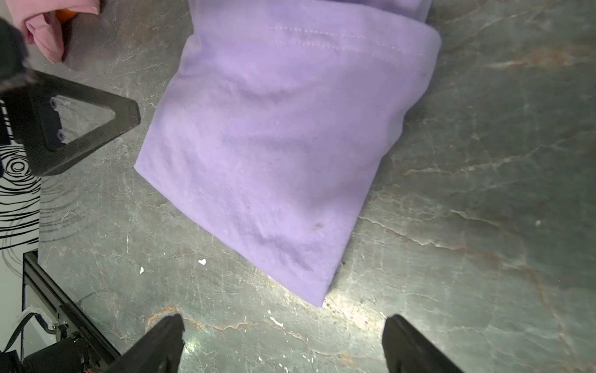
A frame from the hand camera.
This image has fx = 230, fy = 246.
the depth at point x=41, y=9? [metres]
0.299 metres

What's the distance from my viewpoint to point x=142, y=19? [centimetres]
28.2 centimetres

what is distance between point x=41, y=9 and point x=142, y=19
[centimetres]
15.7 centimetres

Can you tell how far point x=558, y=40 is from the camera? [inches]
5.1 inches

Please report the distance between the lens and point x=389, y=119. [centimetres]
13.8 centimetres

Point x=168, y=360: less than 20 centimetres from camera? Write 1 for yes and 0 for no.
1

